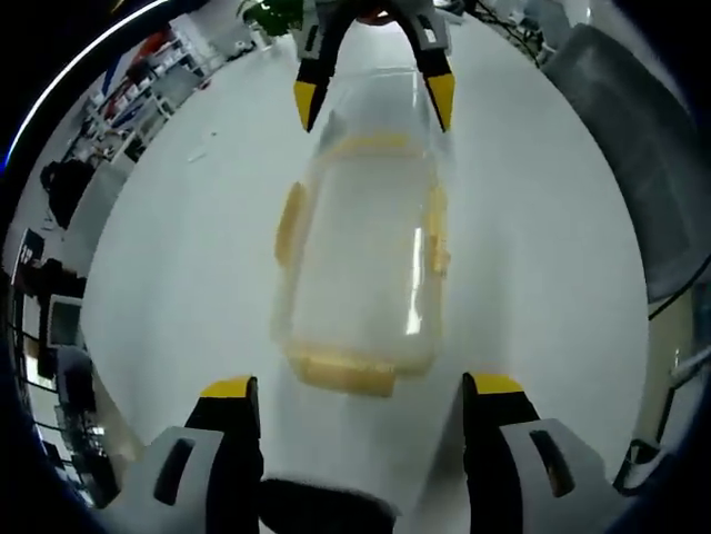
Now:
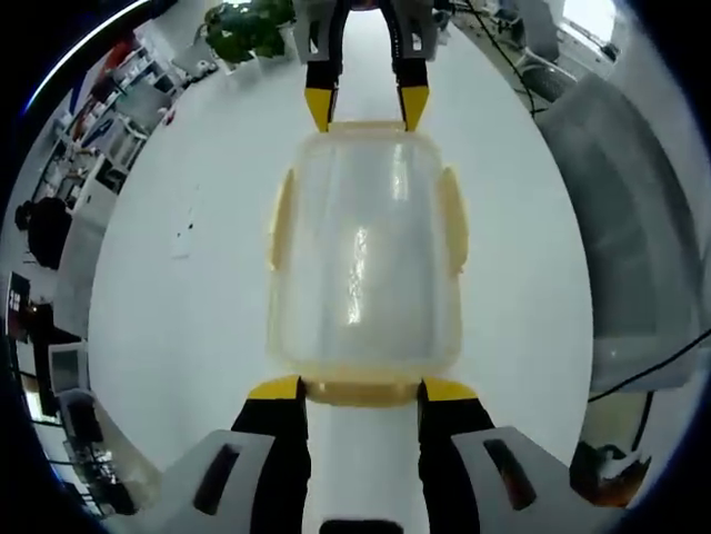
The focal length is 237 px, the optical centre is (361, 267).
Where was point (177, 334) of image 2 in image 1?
[168, 219]
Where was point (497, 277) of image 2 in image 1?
[511, 140]
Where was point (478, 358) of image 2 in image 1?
[507, 204]
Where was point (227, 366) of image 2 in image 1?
[205, 231]
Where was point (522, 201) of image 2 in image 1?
[528, 102]
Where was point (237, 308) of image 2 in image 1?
[235, 175]
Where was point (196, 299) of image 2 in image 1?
[198, 182]
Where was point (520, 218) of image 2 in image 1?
[528, 110]
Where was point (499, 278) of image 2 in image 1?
[514, 141]
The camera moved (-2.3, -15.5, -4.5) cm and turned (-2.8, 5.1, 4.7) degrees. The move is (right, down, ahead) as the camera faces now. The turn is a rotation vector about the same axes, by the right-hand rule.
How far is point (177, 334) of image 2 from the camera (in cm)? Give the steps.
In image 1: (168, 219)
Lens distortion: too large to triangulate
Depth by eye ≈ 26.2 cm
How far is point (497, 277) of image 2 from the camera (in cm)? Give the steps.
In image 1: (511, 140)
Lens distortion: too large to triangulate
Depth by eye ≈ 22.2 cm
